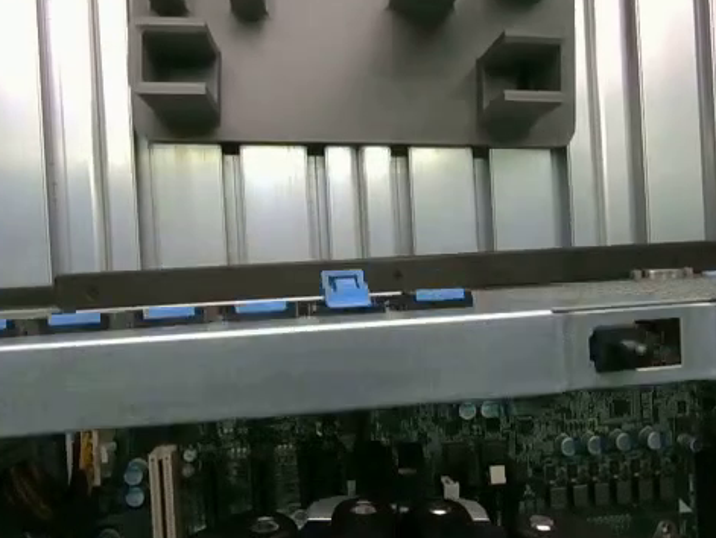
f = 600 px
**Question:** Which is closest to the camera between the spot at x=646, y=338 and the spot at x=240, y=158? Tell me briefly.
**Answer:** the spot at x=646, y=338

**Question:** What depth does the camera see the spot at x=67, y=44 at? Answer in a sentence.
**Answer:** It's roughly 0.279m from the lens.

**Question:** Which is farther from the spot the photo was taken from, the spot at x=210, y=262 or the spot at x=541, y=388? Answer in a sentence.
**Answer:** It's the spot at x=210, y=262.

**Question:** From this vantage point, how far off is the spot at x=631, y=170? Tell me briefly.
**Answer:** About 0.297m.

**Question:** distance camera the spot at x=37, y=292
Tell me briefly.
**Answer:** 0.270m or so.

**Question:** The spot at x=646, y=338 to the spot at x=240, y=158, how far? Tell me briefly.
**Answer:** Somewhere around 0.210m.

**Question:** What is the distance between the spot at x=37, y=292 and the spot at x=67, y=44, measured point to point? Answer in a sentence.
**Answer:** It's about 0.115m.

